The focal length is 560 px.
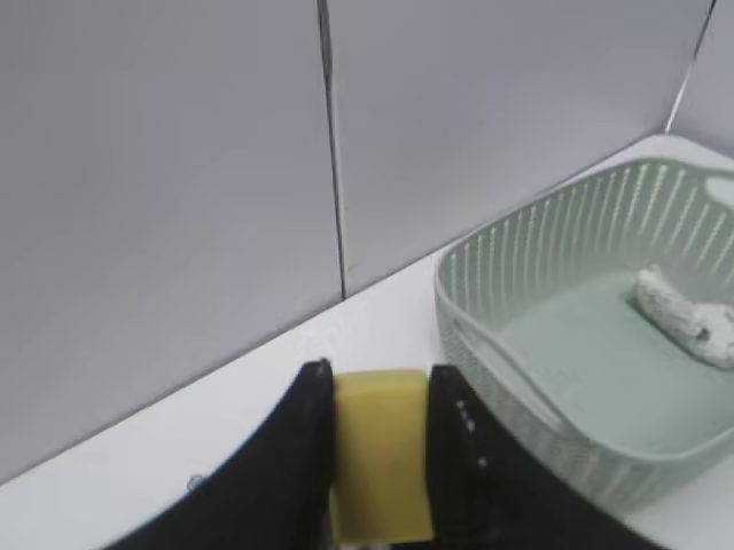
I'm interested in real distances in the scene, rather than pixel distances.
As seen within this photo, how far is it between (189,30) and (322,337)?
24.6 cm

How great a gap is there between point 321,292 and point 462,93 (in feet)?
0.662

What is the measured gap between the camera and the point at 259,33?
33.1cm

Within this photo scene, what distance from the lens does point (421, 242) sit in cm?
52.8

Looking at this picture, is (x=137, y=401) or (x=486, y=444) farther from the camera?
(x=137, y=401)

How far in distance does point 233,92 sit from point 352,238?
16.6 centimetres

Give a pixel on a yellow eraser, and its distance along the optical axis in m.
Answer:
(379, 458), 0.109 m

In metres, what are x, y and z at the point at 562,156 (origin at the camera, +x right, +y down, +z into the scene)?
(0.209, -0.104, 0.607)

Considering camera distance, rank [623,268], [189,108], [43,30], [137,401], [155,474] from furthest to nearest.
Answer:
[623,268]
[137,401]
[155,474]
[189,108]
[43,30]

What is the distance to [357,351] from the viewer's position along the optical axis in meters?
0.440

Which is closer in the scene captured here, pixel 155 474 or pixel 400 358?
pixel 155 474

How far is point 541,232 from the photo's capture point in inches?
17.96

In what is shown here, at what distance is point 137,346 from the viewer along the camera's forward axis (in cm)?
38.3

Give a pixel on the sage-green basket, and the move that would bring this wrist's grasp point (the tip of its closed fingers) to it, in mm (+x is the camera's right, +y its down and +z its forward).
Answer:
(549, 344), offset (140, 36, 322)

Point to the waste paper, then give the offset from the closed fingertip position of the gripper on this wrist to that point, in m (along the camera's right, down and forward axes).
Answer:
(688, 315), offset (0.242, 0.012, 0.314)

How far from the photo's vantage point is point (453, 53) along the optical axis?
0.434 meters

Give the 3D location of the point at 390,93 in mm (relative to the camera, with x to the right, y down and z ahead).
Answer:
(17, -117, 413)

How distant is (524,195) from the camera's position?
601mm

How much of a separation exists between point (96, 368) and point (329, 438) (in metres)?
0.320

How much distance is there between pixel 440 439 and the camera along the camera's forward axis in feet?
0.323
